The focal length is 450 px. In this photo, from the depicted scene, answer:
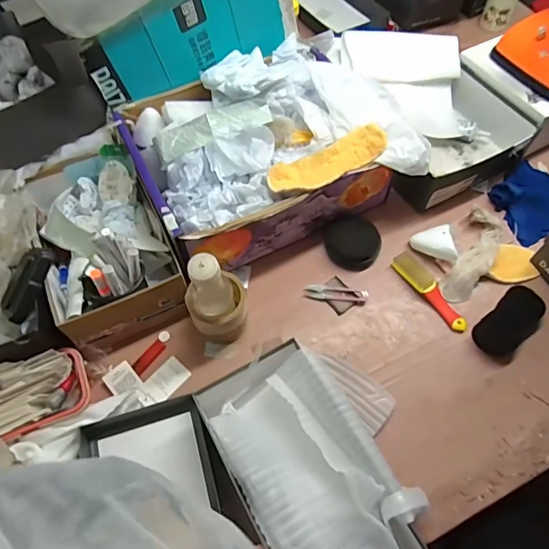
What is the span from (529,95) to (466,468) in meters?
0.656

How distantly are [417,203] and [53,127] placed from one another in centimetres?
63.5

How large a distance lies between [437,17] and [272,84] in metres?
0.594

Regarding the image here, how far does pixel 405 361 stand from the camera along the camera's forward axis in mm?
699

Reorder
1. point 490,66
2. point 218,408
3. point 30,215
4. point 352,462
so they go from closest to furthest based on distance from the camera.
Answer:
1. point 352,462
2. point 218,408
3. point 30,215
4. point 490,66

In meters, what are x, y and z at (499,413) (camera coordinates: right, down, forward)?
(0.328, 0.202, 0.656)

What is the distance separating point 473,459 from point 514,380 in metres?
0.139

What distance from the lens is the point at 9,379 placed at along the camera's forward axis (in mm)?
610

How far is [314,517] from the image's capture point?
0.534 metres

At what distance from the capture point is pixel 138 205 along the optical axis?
2.496 ft

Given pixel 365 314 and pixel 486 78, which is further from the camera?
pixel 486 78

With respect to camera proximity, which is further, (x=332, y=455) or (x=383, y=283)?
(x=383, y=283)

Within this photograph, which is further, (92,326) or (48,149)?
(48,149)

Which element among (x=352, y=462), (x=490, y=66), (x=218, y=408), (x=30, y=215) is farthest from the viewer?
(x=490, y=66)

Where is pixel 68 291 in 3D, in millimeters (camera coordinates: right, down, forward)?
(-305, 25, 666)

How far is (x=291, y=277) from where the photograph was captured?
798 millimetres

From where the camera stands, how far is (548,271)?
0.742 m

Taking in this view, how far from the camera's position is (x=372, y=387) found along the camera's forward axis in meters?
0.640

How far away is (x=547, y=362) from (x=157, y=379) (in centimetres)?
58.8

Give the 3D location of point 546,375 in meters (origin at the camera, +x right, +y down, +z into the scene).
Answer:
(0.405, 0.151, 0.671)

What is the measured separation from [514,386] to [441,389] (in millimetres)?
108

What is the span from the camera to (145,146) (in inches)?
31.42

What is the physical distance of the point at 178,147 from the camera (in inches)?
29.41
